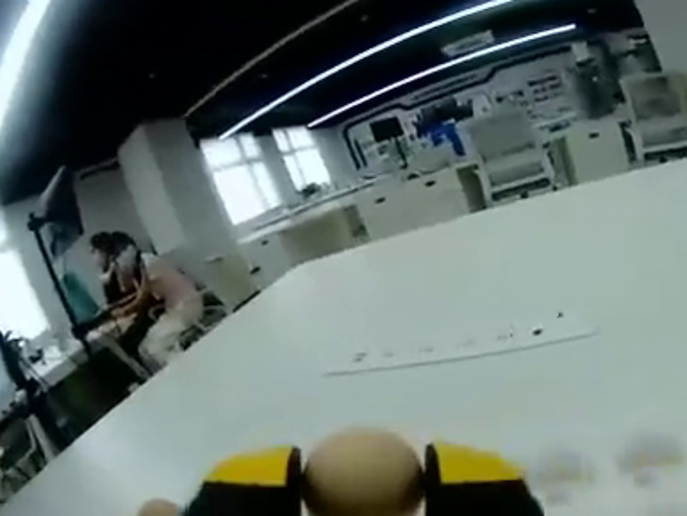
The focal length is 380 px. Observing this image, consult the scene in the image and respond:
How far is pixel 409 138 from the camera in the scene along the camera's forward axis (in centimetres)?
559.9

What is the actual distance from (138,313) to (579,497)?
240.8 centimetres

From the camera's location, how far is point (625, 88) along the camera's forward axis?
1685 millimetres

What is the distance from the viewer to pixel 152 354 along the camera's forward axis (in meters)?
1.877

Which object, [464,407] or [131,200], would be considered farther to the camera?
[131,200]

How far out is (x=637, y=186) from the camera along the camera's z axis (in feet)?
1.800

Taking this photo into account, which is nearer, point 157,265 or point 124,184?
point 157,265

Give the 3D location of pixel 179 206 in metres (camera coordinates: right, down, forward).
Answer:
(-1.886, -0.603, 3.990)

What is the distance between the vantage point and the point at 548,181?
2.054 metres

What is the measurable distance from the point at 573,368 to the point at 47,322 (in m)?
4.601

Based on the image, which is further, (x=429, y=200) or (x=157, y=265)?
(x=429, y=200)

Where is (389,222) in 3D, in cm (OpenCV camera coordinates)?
(32.9, -25.5, 265.0)

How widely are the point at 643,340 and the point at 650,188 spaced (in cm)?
47.5

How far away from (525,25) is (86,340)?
6.843m

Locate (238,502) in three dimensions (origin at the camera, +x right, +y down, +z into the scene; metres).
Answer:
(-0.024, 0.054, 0.069)

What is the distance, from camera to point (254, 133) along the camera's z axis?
571.4 centimetres

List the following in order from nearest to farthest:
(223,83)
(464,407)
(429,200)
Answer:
(464,407) → (429,200) → (223,83)

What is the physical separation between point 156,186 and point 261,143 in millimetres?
2299

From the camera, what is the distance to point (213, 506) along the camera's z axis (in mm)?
66

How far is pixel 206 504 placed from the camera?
66 mm

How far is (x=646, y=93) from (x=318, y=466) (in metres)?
2.667

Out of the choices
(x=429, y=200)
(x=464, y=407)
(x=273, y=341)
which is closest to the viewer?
(x=464, y=407)

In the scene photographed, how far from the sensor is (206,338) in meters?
0.777
